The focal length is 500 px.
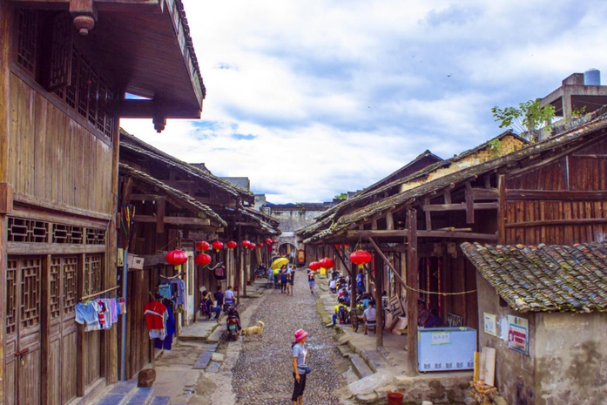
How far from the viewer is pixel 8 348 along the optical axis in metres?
5.97

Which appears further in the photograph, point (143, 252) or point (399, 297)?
point (399, 297)

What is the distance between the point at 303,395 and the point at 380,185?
12845 mm

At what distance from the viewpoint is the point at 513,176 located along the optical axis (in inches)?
444

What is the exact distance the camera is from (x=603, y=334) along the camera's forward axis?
30.0ft

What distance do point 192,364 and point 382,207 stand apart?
7.10 meters

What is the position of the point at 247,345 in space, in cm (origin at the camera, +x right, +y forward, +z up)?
(-191, 1709, -491)

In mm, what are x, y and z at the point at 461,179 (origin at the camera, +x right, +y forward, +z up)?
(3444, 10777, 494)

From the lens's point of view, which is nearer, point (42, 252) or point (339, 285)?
point (42, 252)

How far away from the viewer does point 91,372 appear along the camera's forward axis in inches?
349

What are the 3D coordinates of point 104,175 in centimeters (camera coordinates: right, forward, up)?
(-376, 947, 51)

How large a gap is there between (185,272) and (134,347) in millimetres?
6142

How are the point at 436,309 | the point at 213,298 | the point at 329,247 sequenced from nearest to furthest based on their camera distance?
the point at 436,309 → the point at 213,298 → the point at 329,247

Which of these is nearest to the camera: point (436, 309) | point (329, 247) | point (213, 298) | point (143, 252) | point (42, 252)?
point (42, 252)

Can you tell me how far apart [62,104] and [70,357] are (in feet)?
13.0

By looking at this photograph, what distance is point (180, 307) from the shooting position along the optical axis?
14.0m

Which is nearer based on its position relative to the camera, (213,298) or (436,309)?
(436,309)

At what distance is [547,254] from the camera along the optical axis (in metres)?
10.7

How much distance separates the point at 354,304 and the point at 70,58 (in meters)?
14.7

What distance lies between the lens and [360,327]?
61.1 feet

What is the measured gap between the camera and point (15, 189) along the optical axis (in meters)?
5.89

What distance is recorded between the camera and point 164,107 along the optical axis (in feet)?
34.3

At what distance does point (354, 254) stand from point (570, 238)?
513 centimetres
